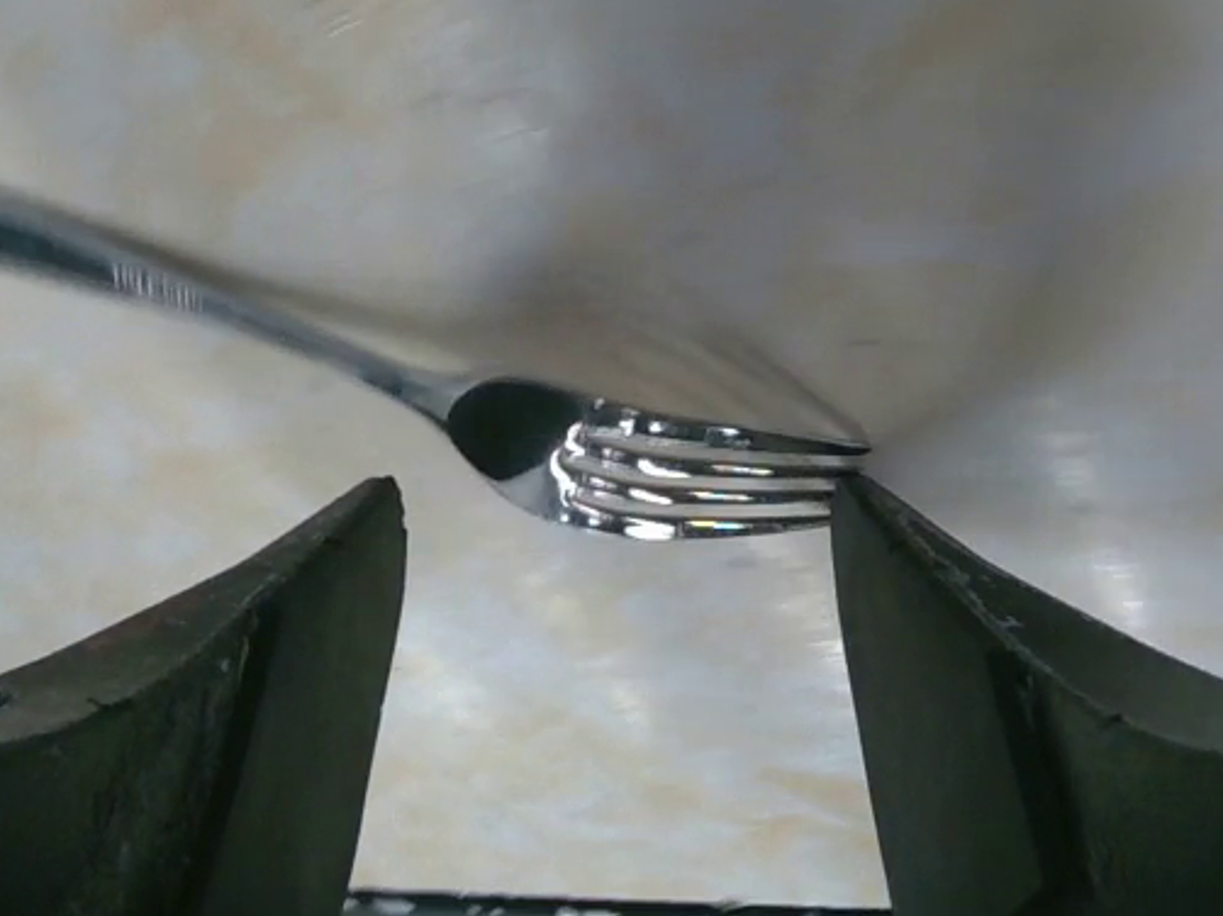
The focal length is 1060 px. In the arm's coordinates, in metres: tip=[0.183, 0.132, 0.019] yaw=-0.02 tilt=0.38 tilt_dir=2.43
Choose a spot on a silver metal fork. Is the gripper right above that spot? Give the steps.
Silver metal fork: pixel (612, 468)
Spot straight below the gripper: (636, 453)
Offset right in the image ≈ -0.004 m
Offset up in the image ≈ -0.004 m
Image right, in the arm's axes = (cos(yaw), sin(yaw)) = (cos(-0.02), sin(-0.02)) = (1.000, -0.020)
Image up, in the arm's axes = (-sin(yaw), cos(yaw)) = (0.020, 1.000)
Move = offset right * image right + offset up * image up = -0.004 * (1.000, -0.020) + (-0.004) * (0.020, 1.000) = (-0.004, -0.004) m
Target = tip + move = (0.183, 0.132) + (-0.004, -0.004) = (0.179, 0.128) m
Length of the move = sqrt((-0.004)^2 + (-0.004)^2) = 0.006 m
Lined up (within 0.02 m)? 0.006 < 0.02, so yes
